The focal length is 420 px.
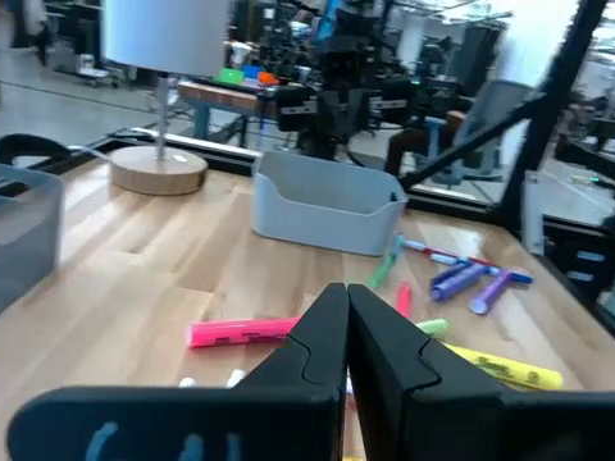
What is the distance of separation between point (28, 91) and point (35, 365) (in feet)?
16.17

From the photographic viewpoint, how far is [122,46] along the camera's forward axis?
1.700 ft

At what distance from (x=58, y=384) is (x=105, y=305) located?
9.1 centimetres

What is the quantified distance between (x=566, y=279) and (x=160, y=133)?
0.62 meters

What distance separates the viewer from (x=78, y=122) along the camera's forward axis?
3561 mm

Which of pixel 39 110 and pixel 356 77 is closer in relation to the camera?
pixel 356 77

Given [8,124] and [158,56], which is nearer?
[158,56]

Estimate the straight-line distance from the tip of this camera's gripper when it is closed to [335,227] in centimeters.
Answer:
41.6

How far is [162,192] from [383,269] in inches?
12.92

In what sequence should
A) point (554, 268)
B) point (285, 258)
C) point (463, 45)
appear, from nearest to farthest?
1. point (285, 258)
2. point (554, 268)
3. point (463, 45)

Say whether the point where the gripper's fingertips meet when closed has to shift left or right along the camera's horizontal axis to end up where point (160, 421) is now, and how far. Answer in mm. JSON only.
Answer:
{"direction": "left", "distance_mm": 24}

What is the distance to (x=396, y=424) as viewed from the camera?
0.07 meters

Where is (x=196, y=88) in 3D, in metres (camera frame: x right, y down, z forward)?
(-0.490, -0.626, 1.846)

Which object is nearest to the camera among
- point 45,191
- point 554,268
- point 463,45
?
point 45,191

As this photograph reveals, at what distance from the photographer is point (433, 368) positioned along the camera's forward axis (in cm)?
6.4

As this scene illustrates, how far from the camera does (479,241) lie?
0.67 m

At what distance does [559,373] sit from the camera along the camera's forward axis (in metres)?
0.39

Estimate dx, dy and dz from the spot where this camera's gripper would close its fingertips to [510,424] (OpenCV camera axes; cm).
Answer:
(0.6, -0.3, -7.3)

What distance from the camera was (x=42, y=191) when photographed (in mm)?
360

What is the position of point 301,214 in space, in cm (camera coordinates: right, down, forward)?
(-0.7, -2.0, 51.9)

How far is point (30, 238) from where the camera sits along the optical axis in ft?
1.10

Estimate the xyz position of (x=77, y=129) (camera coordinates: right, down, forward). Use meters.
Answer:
(-1.837, -0.804, 3.333)

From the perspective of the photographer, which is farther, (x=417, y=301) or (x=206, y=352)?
(x=417, y=301)

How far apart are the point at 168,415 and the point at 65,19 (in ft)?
17.74

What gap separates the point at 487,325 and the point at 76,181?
0.56 m

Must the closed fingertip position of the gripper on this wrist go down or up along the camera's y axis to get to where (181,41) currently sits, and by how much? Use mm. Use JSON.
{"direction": "up", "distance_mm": 256}

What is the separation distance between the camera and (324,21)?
58.4 centimetres
